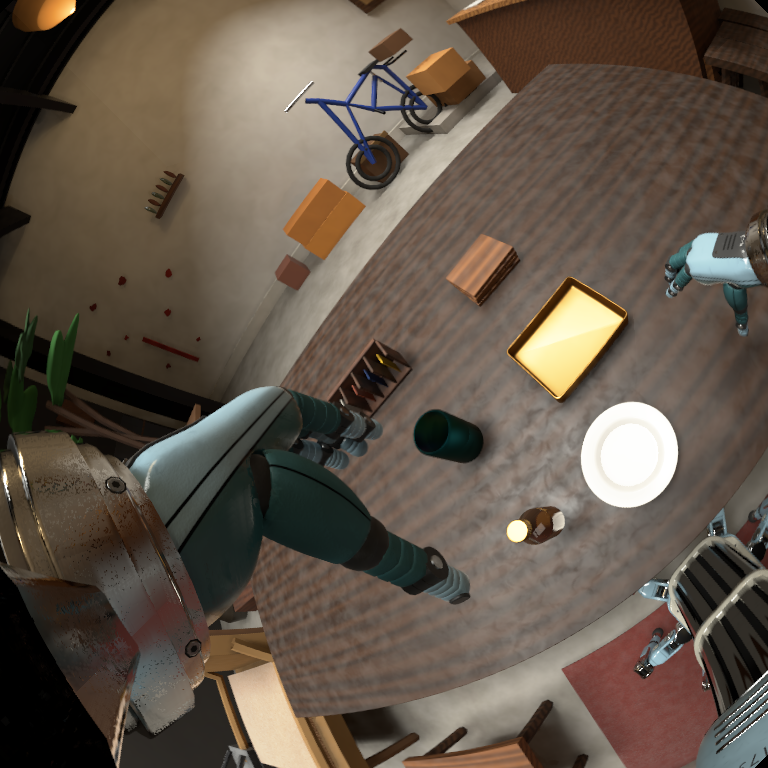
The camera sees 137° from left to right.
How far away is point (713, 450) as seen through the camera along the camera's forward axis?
1.036 feet

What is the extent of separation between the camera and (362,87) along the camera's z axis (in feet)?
8.790

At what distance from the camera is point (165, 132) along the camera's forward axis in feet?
7.056

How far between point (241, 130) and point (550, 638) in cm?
435.0

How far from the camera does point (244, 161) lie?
280.4cm

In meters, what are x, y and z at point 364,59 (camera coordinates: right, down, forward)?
(-0.231, -3.851, 2.419)

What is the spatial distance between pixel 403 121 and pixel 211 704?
721.0cm

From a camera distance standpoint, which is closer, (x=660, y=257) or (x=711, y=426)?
(x=711, y=426)

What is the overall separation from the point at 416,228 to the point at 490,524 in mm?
956

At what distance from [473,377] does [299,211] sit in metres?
3.224

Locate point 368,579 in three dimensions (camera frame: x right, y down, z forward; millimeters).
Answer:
(-40, 505, 725)

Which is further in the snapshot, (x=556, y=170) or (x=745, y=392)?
(x=556, y=170)

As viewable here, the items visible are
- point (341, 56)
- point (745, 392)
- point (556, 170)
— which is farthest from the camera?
point (341, 56)

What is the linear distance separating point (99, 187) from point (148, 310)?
1.764 m

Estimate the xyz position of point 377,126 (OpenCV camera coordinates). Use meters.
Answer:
(-0.081, -3.190, 3.094)

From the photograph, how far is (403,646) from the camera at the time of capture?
58.4cm

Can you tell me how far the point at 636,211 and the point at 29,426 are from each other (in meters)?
3.553

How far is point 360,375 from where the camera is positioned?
87.7 cm

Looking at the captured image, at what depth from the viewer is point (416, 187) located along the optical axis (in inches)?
103.01

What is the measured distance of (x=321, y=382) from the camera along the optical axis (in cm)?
114.6

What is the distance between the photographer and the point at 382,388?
35.14 inches

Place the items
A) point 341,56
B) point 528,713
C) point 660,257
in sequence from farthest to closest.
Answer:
point 341,56
point 528,713
point 660,257
